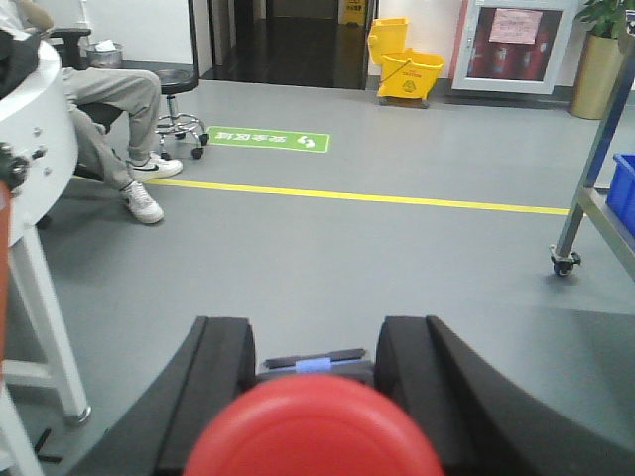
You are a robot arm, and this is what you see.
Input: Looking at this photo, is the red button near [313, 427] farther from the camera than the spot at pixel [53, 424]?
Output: Nope.
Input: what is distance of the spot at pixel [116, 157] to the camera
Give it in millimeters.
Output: 2021 mm.
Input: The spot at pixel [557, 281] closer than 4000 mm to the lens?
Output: Yep.
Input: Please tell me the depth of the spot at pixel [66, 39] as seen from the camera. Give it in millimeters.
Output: 2145 mm.
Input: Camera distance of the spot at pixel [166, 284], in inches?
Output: 69.6 in.
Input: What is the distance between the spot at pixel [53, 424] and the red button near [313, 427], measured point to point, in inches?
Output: 58.2 in.
